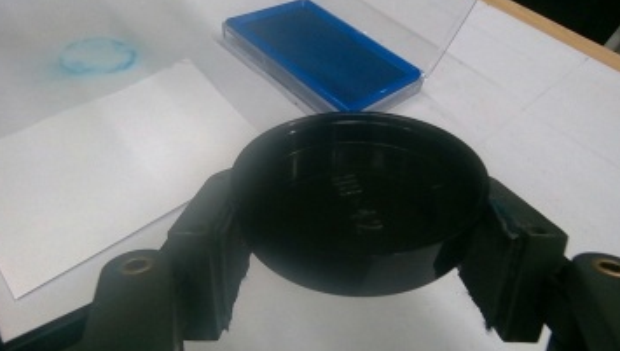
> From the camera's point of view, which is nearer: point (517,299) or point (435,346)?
Point (517,299).
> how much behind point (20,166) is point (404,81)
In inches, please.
About 2.9 inches.
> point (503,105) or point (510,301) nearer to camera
Point (510,301).
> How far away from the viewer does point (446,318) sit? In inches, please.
About 6.9 inches.
